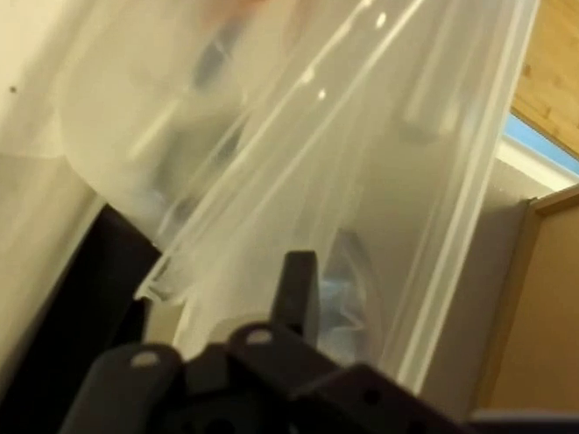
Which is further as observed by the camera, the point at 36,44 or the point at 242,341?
the point at 36,44

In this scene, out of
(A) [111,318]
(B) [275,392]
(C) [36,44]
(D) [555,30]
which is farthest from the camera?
(D) [555,30]

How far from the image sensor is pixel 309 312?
0.14 metres

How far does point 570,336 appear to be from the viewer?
2.295 feet

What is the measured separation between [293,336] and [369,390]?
0.03m

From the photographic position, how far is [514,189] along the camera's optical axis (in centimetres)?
90.9

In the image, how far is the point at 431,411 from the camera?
0.09m

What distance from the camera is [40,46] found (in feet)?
0.49

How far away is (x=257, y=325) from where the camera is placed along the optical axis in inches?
4.77

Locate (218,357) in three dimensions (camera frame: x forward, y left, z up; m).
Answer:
(0.121, 0.013, -0.026)

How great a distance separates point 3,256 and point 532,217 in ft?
2.62

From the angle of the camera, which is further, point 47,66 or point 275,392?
point 47,66

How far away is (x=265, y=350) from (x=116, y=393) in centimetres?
2.5

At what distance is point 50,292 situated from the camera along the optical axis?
1.153ft

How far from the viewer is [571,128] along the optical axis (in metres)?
0.98

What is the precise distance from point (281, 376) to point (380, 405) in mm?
22

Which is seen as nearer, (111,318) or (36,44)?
(36,44)

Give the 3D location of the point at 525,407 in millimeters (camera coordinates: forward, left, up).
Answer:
(716, -272, -221)

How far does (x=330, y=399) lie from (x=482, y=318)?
811mm

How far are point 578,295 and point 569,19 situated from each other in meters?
0.55

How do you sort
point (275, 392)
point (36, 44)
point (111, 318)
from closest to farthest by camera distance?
1. point (275, 392)
2. point (36, 44)
3. point (111, 318)

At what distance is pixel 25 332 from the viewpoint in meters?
0.34

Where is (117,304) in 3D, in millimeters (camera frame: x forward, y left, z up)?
(385, 97, -50)
